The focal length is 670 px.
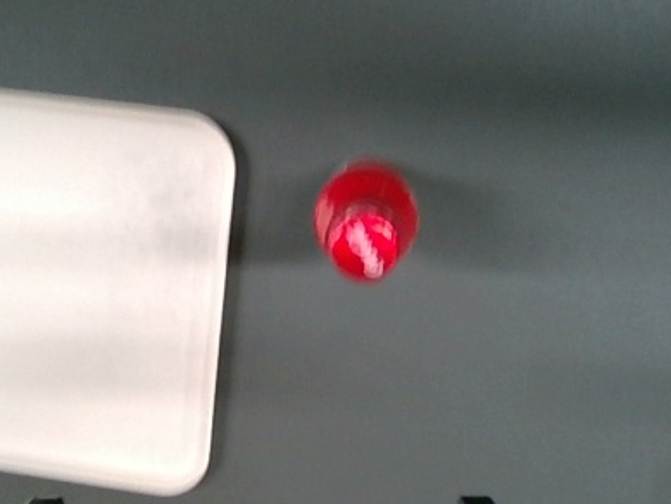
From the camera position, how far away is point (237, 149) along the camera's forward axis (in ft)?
1.406

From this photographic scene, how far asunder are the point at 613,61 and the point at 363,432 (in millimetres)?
286

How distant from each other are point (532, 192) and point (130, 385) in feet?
0.982

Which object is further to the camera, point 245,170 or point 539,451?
point 539,451

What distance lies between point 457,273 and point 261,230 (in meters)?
0.132

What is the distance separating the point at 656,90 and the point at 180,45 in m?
0.294

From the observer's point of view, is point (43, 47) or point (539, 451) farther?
point (539, 451)

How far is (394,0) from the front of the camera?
0.412 m

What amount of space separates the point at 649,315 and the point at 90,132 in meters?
0.383

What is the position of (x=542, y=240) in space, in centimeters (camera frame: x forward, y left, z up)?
(43.6, -13.2, 0.7)

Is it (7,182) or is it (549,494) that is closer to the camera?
(7,182)

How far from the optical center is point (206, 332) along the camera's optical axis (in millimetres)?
447

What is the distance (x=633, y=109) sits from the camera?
421 mm

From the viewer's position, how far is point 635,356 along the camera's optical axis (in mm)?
448

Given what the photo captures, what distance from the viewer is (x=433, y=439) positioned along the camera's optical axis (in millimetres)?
460

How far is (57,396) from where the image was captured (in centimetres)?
45.8

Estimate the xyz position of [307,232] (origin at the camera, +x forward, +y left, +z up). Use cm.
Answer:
(43.7, 1.9, 1.3)

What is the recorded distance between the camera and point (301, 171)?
430mm

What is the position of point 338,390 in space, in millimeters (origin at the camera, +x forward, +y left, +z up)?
(455, -2, -96)

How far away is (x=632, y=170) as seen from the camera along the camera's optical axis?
1.402ft
